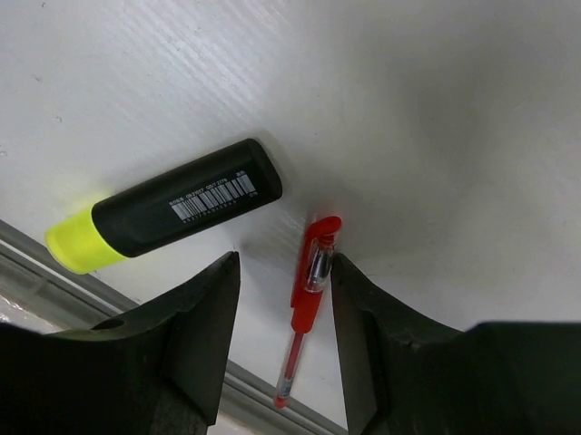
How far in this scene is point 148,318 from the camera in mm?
80

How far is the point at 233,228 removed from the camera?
0.148m

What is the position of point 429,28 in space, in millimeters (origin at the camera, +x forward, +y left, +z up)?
(95, -35, 50)

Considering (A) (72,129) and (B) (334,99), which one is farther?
(A) (72,129)

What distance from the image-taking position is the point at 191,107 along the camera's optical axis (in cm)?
11.9

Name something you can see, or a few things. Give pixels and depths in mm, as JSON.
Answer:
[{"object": "red pen", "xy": [311, 271], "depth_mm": 148}, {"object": "yellow-black highlighter", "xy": [172, 217], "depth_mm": 131}]

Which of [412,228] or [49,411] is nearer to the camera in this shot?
[49,411]

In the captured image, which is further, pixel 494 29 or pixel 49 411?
pixel 494 29

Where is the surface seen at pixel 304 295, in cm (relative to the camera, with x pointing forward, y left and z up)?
(15.7, -0.3, -3.6)

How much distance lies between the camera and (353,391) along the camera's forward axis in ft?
0.281

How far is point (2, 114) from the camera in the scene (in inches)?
5.24

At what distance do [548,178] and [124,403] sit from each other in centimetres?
13.0

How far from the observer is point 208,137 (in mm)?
125

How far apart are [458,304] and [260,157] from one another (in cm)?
10.6

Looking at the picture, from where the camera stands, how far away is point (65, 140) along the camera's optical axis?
136 mm

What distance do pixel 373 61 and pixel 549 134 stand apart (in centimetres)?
5.7

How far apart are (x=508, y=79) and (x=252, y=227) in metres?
0.101

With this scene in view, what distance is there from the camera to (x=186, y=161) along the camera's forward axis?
0.132 meters
